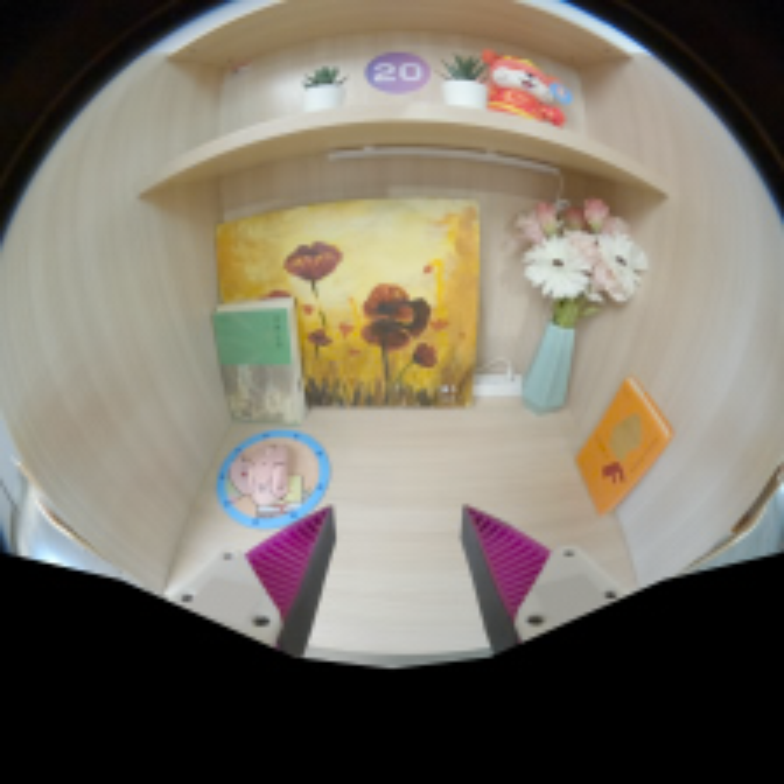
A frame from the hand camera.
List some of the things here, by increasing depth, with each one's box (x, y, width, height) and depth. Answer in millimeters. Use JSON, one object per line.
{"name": "orange book", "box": [578, 378, 94, 136], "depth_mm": 342}
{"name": "pink and white flower bouquet", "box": [514, 200, 134, 129], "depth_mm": 358}
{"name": "round blue coaster", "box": [217, 430, 115, 98], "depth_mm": 461}
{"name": "yellow flower painting", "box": [217, 200, 263, 206], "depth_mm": 512}
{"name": "green book", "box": [214, 298, 90, 126], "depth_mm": 521}
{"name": "light blue vase", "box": [522, 322, 52, 91], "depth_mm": 533}
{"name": "white power strip", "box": [472, 374, 50, 22], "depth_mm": 634}

